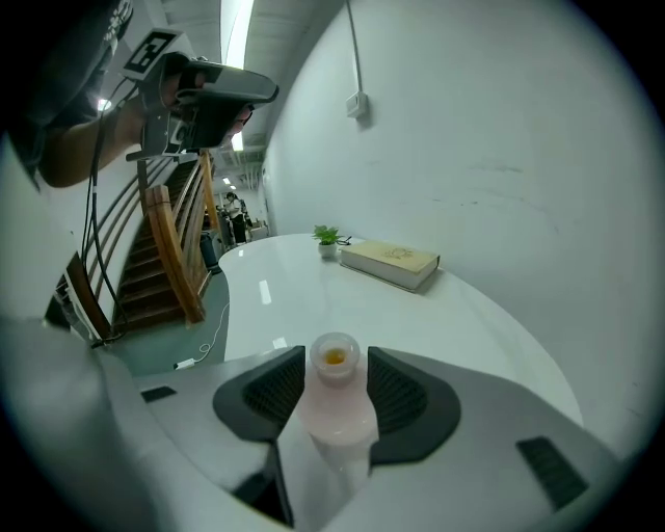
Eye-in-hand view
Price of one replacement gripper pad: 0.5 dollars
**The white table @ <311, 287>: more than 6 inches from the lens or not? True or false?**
true

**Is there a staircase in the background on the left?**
Yes, there is a staircase on the left.

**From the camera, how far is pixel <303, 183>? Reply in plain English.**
Roughly 49.1 inches.

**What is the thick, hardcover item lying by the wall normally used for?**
It looks like a book, which is normally used for reading.

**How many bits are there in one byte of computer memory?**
Eight bits

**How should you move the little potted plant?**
Gently, keeping it upright by its pot.

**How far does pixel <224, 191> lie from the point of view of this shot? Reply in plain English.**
Close to 150.5 inches.

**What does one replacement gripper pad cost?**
One replacement gripper pad costs 0.5 dollars.

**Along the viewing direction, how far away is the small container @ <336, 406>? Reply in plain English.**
Depth: 4.6 inches.

